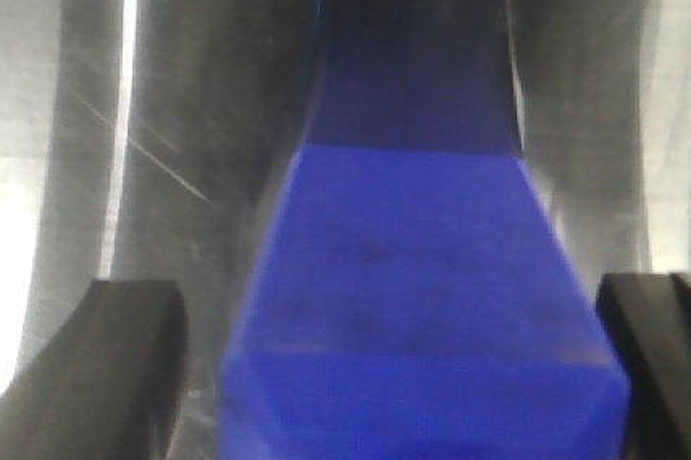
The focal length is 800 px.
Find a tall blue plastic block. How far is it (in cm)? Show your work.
Pixel: (425, 375)
Edge pixels: (234, 336), (604, 336)
Apparent span = 604 - 234 = 370 px
Real span: about 4.0 cm
Distance from the camera = focal length * real span / apparent span = 800 * 4.0 / 370 = 8.6 cm
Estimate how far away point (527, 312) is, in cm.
9.3
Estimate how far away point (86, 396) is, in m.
0.08
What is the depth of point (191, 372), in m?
0.17
